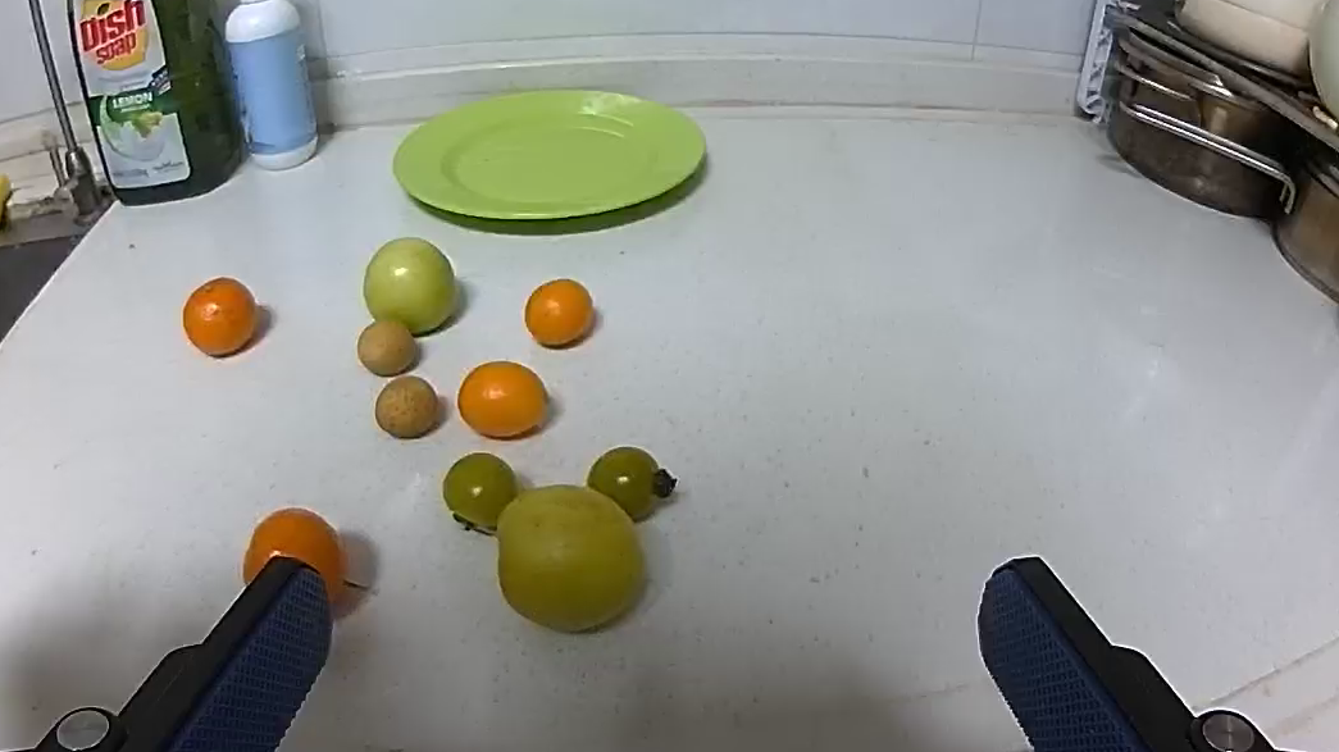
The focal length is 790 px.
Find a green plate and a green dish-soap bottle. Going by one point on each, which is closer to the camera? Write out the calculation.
Green plate: pixel (519, 153), depth ≈ 57.1 cm
Green dish-soap bottle: pixel (142, 21), depth ≈ 44.6 cm
Depths: 44.6 < 57.1
Answer: green dish-soap bottle
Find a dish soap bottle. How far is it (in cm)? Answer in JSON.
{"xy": [263, 32], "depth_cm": 50.3}
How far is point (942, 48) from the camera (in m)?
0.68
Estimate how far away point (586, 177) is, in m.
0.54
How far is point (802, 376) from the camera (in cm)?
37.7
